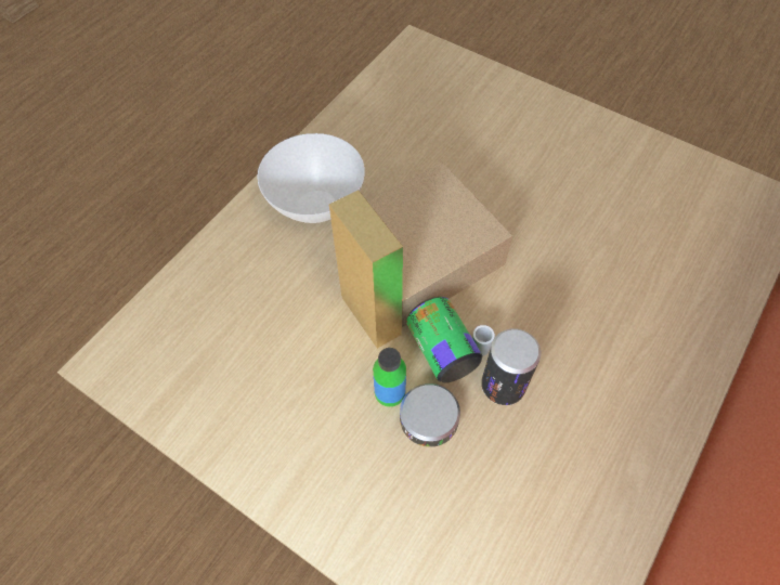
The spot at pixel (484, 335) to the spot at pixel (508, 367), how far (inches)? 5.6
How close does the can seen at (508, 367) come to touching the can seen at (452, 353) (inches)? 0.3
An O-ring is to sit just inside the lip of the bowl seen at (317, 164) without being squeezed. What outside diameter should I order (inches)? 6.8
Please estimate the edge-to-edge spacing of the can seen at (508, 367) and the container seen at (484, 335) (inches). 0.8
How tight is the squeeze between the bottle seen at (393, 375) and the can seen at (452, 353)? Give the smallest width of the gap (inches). 1.6
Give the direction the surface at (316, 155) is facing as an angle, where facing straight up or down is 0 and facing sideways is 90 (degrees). 59
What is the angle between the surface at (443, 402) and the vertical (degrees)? 90
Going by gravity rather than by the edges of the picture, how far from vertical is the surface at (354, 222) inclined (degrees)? 90
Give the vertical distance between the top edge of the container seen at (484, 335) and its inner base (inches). 1.6
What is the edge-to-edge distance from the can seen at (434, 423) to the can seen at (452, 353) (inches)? 0.3
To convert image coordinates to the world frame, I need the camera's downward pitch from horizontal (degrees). 59
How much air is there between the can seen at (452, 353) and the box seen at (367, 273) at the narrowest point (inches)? 0.3
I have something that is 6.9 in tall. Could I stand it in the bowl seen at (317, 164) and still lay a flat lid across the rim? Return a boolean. False
